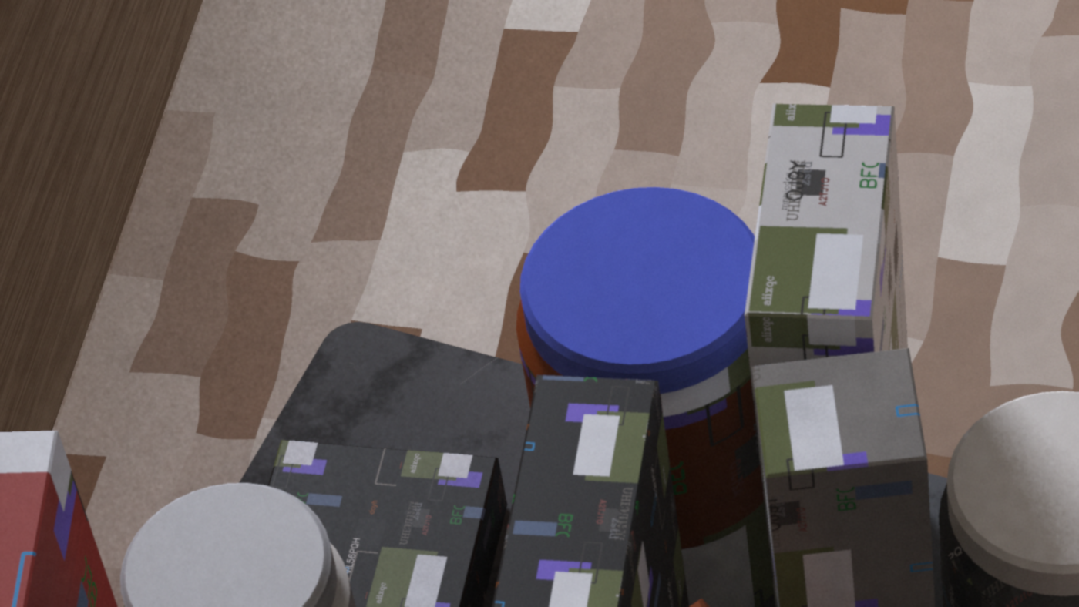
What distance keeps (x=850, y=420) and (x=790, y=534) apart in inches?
1.49

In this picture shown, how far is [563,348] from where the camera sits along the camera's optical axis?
112.2 cm

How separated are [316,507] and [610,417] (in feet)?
0.680

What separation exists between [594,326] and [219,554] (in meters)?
0.136

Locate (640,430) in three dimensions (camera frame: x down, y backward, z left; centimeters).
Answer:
(3.7, -105.2, -2.9)

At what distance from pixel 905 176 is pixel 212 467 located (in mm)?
276

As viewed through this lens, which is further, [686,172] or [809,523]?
[686,172]

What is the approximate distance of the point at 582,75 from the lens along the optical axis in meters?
1.394

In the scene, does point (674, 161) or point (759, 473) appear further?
point (674, 161)

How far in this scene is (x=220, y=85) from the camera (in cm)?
141.3

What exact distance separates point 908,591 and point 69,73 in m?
1.192

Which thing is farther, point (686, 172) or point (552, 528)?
point (686, 172)

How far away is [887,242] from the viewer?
109.1 centimetres

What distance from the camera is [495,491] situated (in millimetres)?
1241

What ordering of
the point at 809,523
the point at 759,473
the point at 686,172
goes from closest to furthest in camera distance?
the point at 809,523, the point at 759,473, the point at 686,172

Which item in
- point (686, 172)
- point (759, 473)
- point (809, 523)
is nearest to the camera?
point (809, 523)

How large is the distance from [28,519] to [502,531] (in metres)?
0.221

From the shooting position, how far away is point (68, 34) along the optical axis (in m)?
2.156

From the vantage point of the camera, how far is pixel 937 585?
122.1 cm

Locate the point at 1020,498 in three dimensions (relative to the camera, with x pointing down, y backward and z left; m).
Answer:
(0.059, -1.099, -0.145)

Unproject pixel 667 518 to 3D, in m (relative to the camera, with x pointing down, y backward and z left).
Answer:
(0.064, -1.093, -0.038)

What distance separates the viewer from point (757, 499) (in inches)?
46.30

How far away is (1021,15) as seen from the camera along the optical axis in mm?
1389
